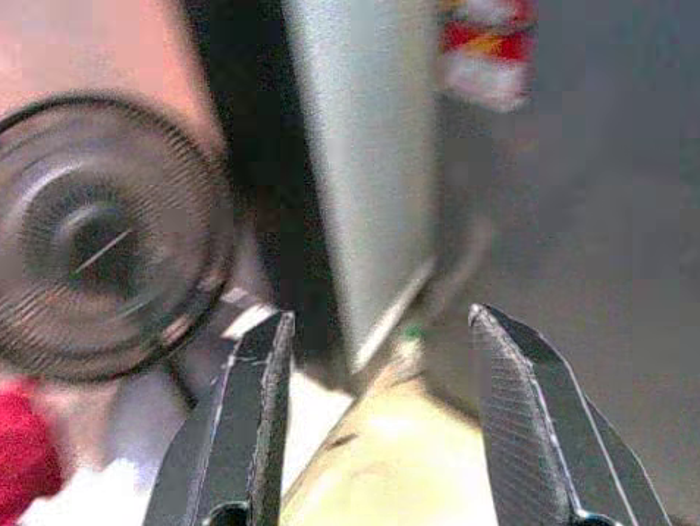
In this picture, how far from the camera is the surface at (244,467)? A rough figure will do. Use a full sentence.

The scene depth at the surface at (244,467) is 3 in.

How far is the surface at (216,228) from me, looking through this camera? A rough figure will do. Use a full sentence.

The surface at (216,228) is at a depth of 29 in.

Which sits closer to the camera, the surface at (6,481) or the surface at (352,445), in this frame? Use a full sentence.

From the camera's viewpoint, the closer of the surface at (6,481) and the surface at (352,445) is the surface at (6,481).

